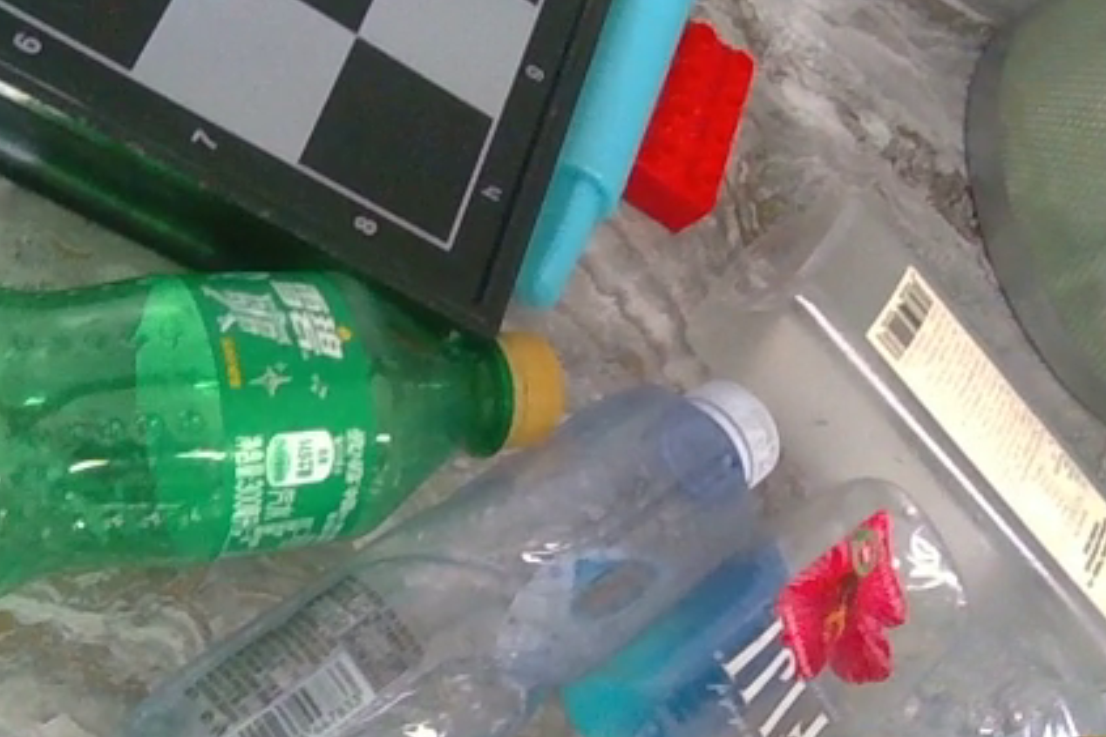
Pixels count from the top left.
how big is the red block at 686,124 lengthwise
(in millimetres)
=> It measures roughly 66 mm.
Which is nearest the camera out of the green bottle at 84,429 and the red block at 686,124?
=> Going with the green bottle.
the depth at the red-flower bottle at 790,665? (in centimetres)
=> The depth is 25.7 cm.
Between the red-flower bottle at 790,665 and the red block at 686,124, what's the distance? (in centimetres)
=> Approximately 16.9 cm.
